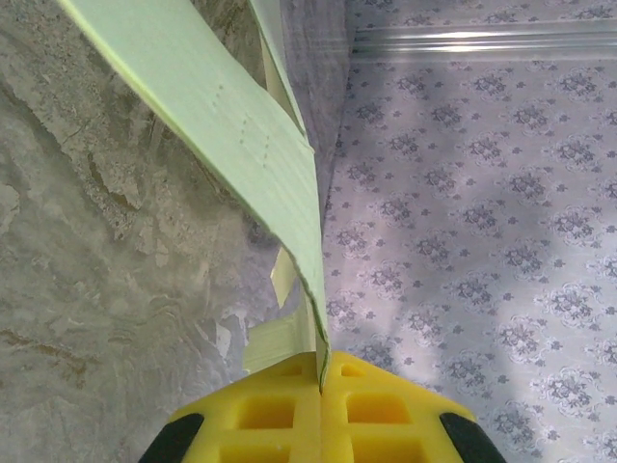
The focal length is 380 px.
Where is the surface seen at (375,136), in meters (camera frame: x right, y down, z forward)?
(0.109, -0.167, 0.662)

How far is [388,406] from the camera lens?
0.070 meters

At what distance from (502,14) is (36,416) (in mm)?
739

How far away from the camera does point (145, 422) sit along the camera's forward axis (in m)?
0.218

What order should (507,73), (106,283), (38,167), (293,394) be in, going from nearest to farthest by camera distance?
1. (293,394)
2. (38,167)
3. (106,283)
4. (507,73)

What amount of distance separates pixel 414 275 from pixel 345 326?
0.133 meters

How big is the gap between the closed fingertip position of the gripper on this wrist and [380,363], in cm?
49.5

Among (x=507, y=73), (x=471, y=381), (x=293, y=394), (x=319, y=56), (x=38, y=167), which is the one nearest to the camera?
(x=293, y=394)

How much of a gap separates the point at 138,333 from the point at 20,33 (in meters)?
0.146

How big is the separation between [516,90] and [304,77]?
1.340ft

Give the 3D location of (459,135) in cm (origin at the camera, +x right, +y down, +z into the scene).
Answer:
(24.2, -16.0, 62.5)

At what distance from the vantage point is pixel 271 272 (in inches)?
14.93

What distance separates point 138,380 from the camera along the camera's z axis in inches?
8.27

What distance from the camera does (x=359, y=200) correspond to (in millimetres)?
640

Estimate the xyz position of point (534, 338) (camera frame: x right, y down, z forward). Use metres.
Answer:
(0.310, 0.149, 0.525)

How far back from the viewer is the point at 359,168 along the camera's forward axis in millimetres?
655

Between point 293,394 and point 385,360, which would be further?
point 385,360

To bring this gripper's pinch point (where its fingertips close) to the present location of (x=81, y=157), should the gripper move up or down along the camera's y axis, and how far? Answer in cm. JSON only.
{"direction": "up", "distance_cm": 6.7}

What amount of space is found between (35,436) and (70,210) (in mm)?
94

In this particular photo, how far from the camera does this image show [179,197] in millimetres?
228

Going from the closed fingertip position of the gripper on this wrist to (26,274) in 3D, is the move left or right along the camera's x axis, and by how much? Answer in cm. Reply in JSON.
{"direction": "left", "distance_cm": 11.1}

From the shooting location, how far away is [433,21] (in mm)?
632

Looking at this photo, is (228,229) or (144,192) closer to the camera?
(144,192)

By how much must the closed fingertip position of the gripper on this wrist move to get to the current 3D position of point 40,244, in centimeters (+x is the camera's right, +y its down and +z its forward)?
(-10.9, -3.0, 5.5)

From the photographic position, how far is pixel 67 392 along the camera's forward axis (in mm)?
166

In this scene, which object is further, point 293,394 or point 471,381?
point 471,381
